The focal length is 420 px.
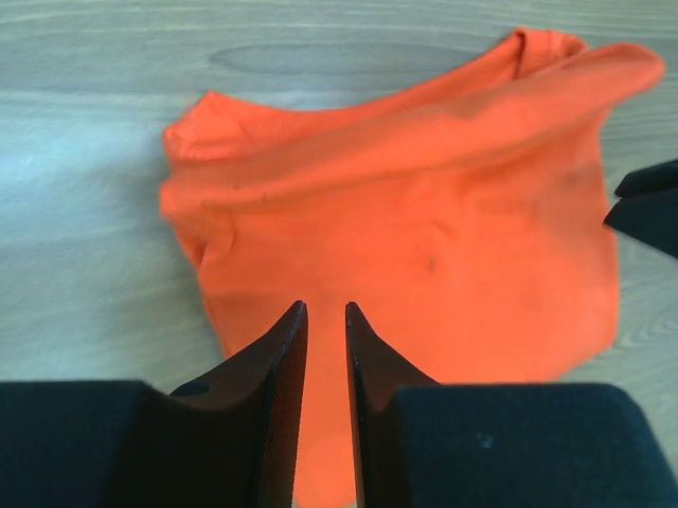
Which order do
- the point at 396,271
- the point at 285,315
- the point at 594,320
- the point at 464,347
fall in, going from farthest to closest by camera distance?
the point at 594,320 → the point at 464,347 → the point at 396,271 → the point at 285,315

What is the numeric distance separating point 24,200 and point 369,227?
0.143 metres

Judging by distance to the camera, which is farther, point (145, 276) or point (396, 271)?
point (396, 271)

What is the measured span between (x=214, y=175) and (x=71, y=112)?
6.9cm

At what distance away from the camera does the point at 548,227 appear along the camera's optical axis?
24.3 cm

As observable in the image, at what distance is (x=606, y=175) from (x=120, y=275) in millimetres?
301

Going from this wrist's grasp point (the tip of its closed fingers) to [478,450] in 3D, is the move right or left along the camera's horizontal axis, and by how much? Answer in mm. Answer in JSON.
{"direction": "right", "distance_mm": 16}

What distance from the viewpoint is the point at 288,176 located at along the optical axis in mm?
149

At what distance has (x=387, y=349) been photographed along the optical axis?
0.097 m

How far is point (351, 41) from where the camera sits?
0.649 feet

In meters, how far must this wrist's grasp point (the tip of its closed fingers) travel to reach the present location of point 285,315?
0.025

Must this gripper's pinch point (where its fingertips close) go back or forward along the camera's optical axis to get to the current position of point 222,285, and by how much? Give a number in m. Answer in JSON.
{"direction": "forward", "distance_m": 0.028}

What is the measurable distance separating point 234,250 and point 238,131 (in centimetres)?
5.2

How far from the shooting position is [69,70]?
6.23 inches

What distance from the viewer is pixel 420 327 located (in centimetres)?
22.1

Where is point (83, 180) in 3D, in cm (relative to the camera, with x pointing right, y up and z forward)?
(-10.5, 3.2, 16.6)

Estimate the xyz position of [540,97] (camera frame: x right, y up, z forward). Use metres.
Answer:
(0.088, 0.071, 0.181)

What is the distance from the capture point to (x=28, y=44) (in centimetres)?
15.2

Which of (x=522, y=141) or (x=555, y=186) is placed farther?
(x=555, y=186)

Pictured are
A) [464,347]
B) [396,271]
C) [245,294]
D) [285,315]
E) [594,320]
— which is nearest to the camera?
[285,315]

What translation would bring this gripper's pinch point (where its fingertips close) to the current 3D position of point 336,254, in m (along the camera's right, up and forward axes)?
(0.004, 0.021, 0.047)

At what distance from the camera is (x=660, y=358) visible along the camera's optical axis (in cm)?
34.5

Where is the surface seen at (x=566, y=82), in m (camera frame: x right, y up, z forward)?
(0.102, 0.080, 0.186)

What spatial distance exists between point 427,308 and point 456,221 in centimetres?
4.9

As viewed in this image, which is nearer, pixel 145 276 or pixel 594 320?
pixel 145 276

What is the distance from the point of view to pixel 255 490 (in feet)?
0.227

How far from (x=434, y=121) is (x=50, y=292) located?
172 mm
